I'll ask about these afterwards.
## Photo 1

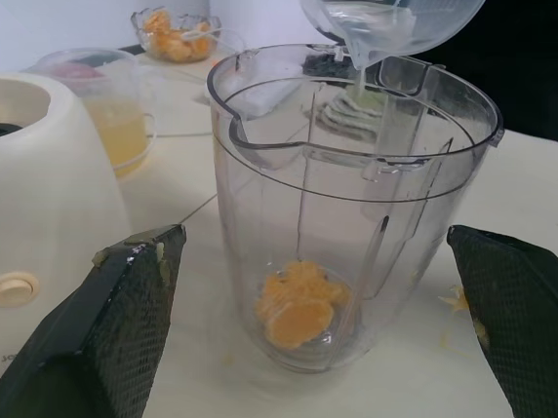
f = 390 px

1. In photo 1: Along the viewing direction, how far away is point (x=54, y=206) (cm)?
19.1 centimeters
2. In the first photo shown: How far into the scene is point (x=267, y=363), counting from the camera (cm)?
25.2 centimeters
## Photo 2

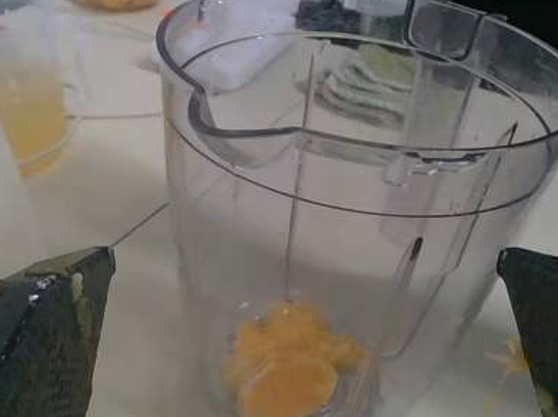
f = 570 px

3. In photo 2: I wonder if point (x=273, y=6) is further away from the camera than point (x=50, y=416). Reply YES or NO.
YES
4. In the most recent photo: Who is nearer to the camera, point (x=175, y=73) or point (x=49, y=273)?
point (x=49, y=273)
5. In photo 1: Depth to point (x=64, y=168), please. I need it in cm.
19.3 centimeters
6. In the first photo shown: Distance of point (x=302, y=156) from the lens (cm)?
12.3 centimeters
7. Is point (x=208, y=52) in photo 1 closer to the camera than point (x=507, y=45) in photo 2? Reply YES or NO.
NO
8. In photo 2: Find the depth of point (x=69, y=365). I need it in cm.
7.6 centimeters
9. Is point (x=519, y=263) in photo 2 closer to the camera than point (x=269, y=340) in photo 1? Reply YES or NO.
YES
